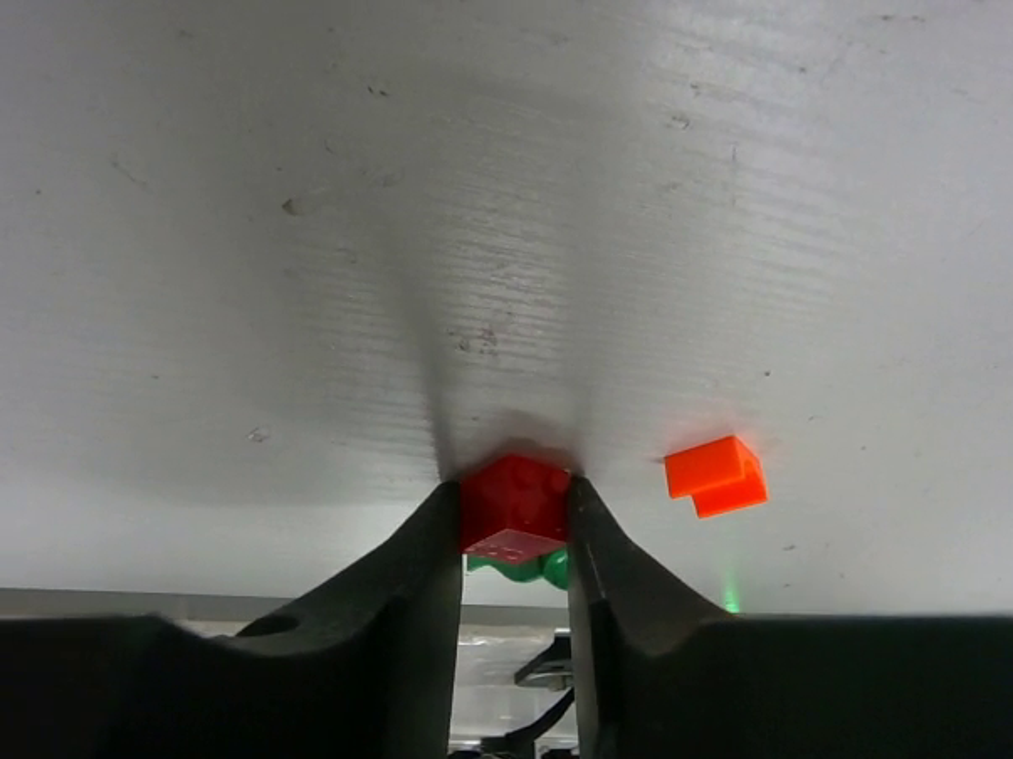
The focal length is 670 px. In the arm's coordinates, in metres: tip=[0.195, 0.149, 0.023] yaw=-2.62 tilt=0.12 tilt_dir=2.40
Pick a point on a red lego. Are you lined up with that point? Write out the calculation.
Red lego: at (516, 496)
Where the gripper would land: (517, 493)
Error right in the image ~ 0.001 m
Error up in the image ~ 0.011 m
Image right, in the arm's axes = (cos(yaw), sin(yaw)) = (cos(-2.62), sin(-2.62)) = (-0.867, -0.498)
Image up, in the arm's axes = (-sin(yaw), cos(yaw)) = (0.498, -0.867)
Move = error right * image right + error up * image up = 0.001 * (-0.867, -0.498) + 0.011 * (0.498, -0.867) = (0.005, -0.010) m
New position = tip + move = (0.195, 0.149) + (0.005, -0.010) = (0.200, 0.139) m
Length of the move = sqrt(0.005**2 + (-0.010)**2) = 0.011 m
Lined up (within 0.02 m)? 0.011 < 0.02, so yes
